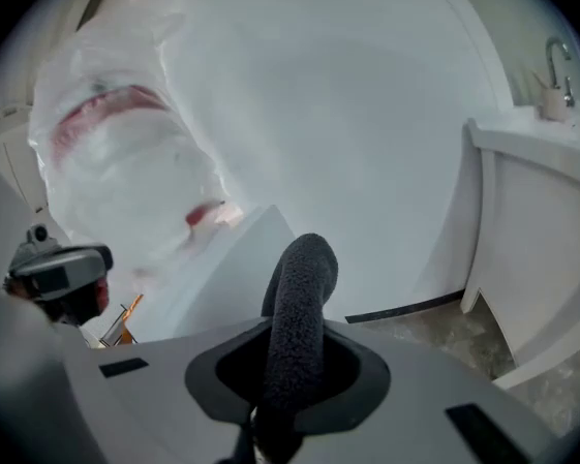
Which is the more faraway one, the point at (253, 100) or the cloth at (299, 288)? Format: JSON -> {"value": "point at (253, 100)"}
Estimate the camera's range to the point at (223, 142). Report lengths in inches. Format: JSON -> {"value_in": 17.1}
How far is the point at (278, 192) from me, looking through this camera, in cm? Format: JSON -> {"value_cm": 48.1}
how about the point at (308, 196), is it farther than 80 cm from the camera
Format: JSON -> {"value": false}
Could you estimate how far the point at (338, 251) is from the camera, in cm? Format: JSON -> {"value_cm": 53.7}
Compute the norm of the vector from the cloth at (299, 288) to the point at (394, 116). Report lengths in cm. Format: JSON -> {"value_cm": 44.9}
